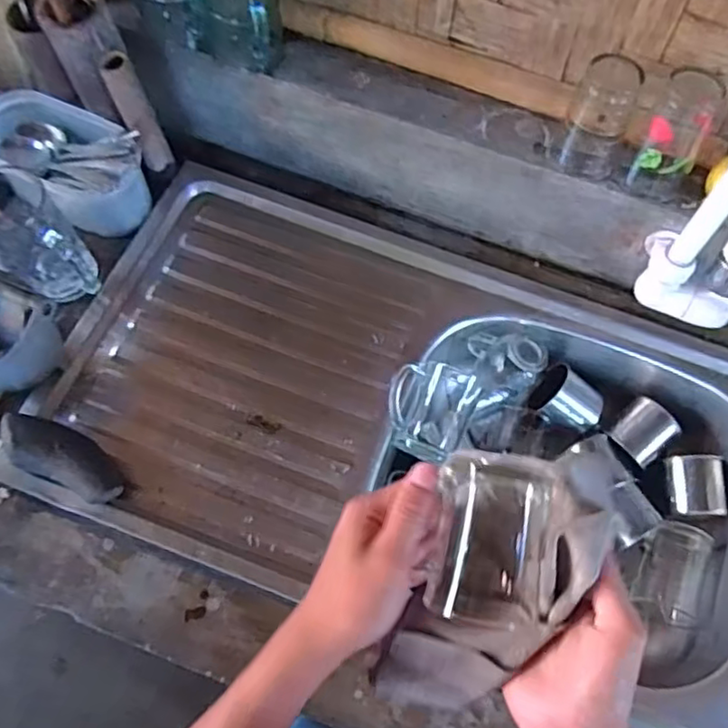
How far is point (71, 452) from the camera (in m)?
0.554
